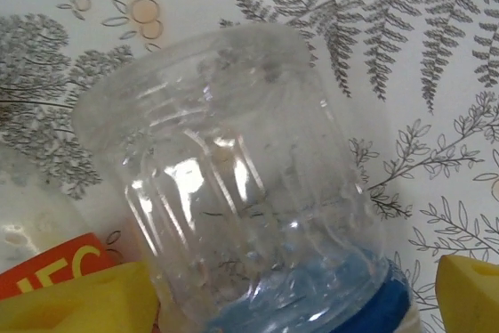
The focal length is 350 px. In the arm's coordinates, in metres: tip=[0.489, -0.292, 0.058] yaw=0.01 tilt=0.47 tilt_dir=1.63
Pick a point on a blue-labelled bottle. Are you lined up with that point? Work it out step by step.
Blue-labelled bottle: at (216, 136)
Where the gripper would land: (295, 242)
Error right in the image ~ -0.026 m
Error up in the image ~ 0.038 m
Image right, in the arm's axes = (cos(yaw), sin(yaw)) = (cos(0.01), sin(0.01)) = (1.000, 0.010)
Image up, in the arm's axes = (-sin(yaw), cos(yaw)) = (-0.010, 1.000)
Move = error right * image right + error up * image up = -0.026 * (1.000, 0.010) + 0.038 * (-0.010, 1.000) = (-0.026, 0.038) m
Target = tip + move = (0.489, -0.292) + (-0.026, 0.038) = (0.463, -0.254) m
Length of the move = sqrt((-0.026)**2 + 0.038**2) = 0.046 m
Lined up (within 0.02 m)? 0.046 >= 0.02, so no
